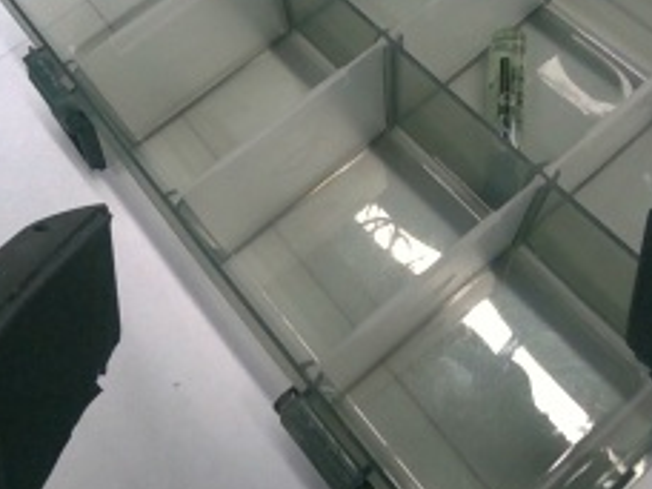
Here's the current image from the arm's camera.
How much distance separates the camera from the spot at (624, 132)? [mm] 154 millimetres
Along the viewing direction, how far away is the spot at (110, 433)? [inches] 6.4 inches
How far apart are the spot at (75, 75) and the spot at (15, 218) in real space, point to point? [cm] 5.9 centimetres
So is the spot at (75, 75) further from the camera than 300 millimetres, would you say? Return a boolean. false
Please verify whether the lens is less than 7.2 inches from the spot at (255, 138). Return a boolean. true
